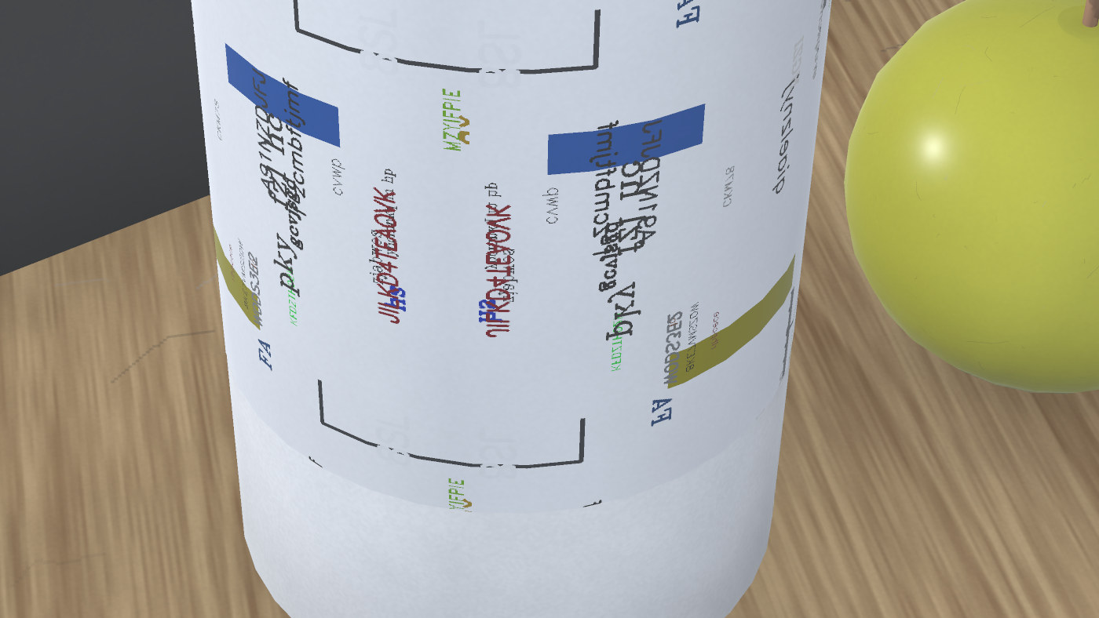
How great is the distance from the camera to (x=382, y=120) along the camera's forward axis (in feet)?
0.933

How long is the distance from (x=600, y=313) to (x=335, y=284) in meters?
0.035

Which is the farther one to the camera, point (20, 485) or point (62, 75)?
point (62, 75)

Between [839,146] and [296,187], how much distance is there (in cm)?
18.5

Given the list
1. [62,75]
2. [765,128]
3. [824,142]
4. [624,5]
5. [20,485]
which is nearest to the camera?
[624,5]

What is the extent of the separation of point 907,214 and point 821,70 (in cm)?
6.7

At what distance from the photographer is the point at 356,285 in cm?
30.4

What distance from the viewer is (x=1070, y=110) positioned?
1.191 feet

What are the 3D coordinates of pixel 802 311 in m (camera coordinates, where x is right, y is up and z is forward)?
(0.046, -0.001, 0.421)

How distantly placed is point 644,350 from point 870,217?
87 mm

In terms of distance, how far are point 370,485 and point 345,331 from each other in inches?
1.09

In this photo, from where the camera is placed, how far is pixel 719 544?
350 mm

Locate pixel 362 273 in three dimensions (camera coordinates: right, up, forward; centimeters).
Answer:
(-2.4, 0.5, 30.2)

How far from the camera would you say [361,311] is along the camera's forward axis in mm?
306

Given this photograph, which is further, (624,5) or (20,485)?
(20,485)

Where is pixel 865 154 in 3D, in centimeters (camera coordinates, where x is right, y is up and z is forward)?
(5.3, 2.6, 38.6)

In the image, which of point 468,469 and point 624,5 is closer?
point 624,5

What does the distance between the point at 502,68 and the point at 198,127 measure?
169 millimetres

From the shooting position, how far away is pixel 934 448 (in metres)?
0.394

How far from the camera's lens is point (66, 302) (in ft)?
1.377

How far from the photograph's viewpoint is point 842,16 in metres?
0.496

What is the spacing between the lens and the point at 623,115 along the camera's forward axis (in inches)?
11.15

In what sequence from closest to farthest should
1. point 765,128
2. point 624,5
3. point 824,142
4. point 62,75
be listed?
1. point 624,5
2. point 765,128
3. point 62,75
4. point 824,142
